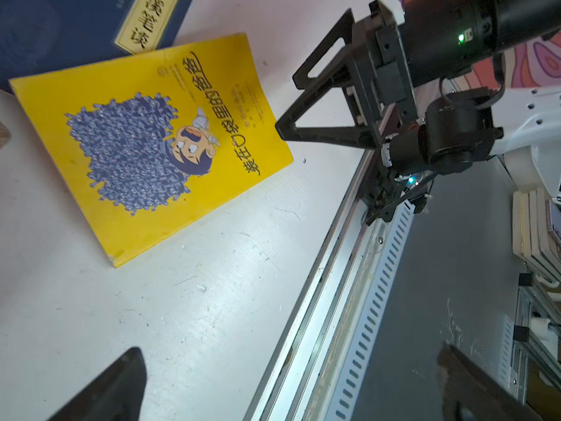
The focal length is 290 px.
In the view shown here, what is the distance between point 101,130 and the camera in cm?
23.4

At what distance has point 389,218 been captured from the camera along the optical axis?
1.421 feet

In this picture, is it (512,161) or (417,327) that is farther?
(512,161)

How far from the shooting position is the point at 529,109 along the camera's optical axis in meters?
0.32

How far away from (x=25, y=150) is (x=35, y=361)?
5.68 inches

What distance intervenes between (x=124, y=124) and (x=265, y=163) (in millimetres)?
140

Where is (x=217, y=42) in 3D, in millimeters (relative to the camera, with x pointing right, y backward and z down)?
(-63, -291, -158)

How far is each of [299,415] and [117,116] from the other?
32.6 cm

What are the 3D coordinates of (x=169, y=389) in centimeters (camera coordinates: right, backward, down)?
(-9.4, -26.1, 14.3)

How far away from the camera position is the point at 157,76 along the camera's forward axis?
26.0 centimetres

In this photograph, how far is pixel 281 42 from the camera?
0.38 metres

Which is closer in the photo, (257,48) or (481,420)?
(481,420)

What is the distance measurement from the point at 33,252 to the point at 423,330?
0.48 meters

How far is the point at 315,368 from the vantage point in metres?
0.34

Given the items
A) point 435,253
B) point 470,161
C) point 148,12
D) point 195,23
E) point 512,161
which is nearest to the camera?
point 148,12

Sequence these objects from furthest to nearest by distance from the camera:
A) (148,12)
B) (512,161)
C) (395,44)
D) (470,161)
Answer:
(512,161) → (470,161) → (148,12) → (395,44)

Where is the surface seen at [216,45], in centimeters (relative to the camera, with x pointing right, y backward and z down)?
(-6.3, -29.2, -15.6)

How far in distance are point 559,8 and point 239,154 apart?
0.868ft

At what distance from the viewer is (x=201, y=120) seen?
28.5cm

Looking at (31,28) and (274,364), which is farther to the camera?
(274,364)

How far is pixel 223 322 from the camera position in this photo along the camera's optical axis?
0.29m

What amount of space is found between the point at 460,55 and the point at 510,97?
0.19 m

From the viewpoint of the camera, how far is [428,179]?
479mm
